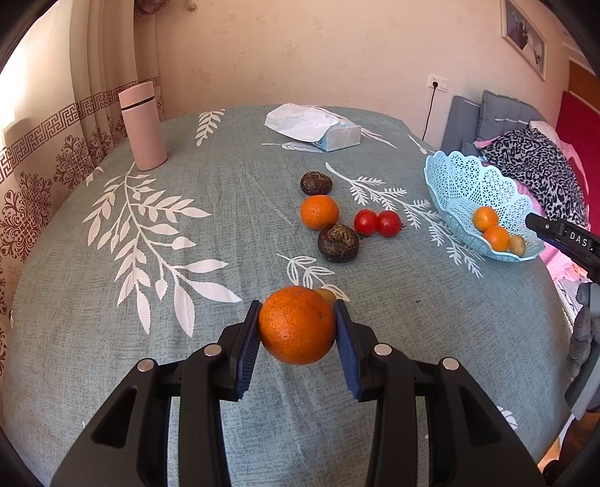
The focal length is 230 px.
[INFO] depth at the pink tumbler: 0.253 m
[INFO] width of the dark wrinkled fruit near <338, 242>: 0.039 m
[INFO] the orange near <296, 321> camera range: 0.094 m
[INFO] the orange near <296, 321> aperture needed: 0.035 m
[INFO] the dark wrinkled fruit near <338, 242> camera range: 0.208 m
